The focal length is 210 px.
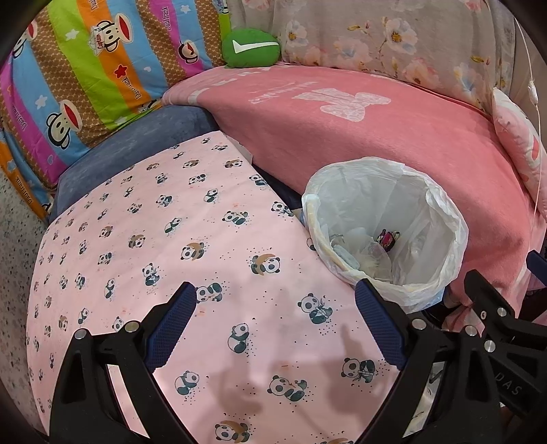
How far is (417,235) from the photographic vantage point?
1.090 feet

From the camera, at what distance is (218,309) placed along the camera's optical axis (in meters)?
0.216

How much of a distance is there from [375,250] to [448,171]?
0.226 metres

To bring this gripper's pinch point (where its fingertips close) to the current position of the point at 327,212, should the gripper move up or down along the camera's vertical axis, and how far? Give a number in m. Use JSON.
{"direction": "up", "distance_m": 0.052}

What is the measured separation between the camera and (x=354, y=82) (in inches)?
24.64

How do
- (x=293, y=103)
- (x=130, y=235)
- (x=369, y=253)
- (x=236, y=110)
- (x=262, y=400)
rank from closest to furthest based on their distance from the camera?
(x=262, y=400) → (x=130, y=235) → (x=369, y=253) → (x=293, y=103) → (x=236, y=110)

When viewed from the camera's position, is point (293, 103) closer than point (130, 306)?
No

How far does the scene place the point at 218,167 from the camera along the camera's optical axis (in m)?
0.394

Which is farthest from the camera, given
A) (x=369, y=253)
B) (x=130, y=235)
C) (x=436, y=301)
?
(x=369, y=253)

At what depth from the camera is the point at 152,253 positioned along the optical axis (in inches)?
10.73

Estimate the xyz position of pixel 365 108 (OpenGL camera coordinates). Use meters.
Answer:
(0.236, 0.291, -0.448)

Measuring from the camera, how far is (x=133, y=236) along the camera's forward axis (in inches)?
11.74

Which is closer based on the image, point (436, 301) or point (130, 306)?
point (130, 306)

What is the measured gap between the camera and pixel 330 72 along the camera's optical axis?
760 millimetres

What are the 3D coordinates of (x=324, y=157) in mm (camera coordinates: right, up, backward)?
(117, 148, -460)

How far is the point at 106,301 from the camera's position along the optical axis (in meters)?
0.222

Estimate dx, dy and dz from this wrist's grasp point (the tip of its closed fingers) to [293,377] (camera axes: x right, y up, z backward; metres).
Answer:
(0.019, -0.115, -0.031)

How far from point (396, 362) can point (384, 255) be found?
386 mm

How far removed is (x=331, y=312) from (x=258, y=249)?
117 millimetres

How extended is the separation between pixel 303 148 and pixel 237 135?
287 mm

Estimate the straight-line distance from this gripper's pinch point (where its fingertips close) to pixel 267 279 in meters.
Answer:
0.110

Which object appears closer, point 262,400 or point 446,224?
point 262,400

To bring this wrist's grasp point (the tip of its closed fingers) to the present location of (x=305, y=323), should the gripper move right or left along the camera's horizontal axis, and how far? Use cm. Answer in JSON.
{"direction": "right", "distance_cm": 3.2}

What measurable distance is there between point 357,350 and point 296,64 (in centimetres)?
136.7

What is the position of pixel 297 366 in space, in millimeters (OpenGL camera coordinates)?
(22, -140, -169)

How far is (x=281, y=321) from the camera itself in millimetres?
202

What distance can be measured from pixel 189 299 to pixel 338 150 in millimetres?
419
